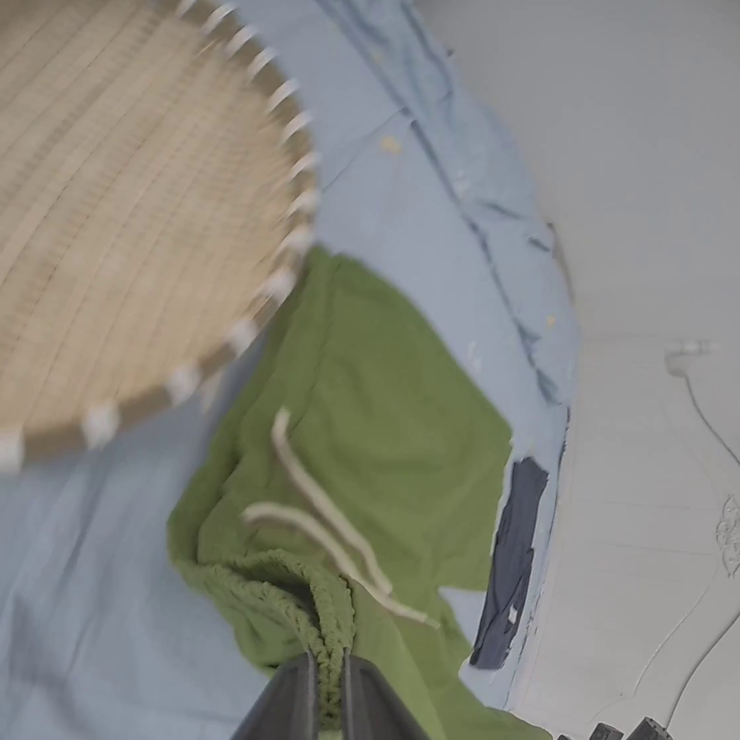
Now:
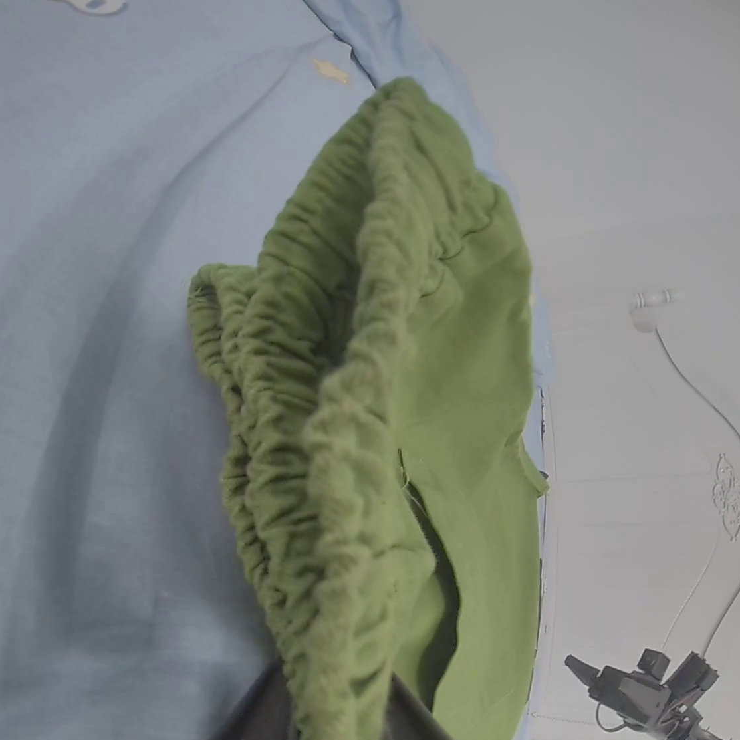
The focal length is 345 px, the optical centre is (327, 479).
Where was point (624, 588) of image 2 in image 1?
[616, 605]
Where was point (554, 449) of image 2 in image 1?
[572, 472]
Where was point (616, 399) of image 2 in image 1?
[637, 433]
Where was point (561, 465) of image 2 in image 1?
[576, 484]
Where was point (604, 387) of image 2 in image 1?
[628, 421]
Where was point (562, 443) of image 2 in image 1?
[580, 466]
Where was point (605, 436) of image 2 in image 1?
[621, 464]
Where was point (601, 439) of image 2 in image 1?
[617, 467]
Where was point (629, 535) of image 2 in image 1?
[629, 557]
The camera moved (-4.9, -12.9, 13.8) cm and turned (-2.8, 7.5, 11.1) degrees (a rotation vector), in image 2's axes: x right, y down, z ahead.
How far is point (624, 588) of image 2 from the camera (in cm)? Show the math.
Same point in image 1: (616, 605)
Lens distortion: too large to triangulate
Estimated depth ≈ 71.0 cm
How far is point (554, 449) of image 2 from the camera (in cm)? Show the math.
Same point in image 1: (572, 472)
Lens distortion: too large to triangulate
Estimated depth ≈ 94.1 cm
